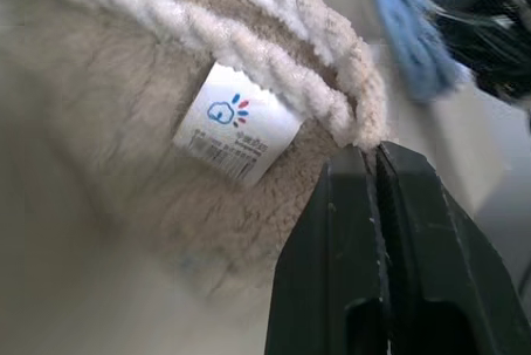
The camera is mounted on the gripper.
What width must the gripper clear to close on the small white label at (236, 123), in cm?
Close to 2.6 cm.

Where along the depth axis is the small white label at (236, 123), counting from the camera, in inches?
The depth is 4.7 in.

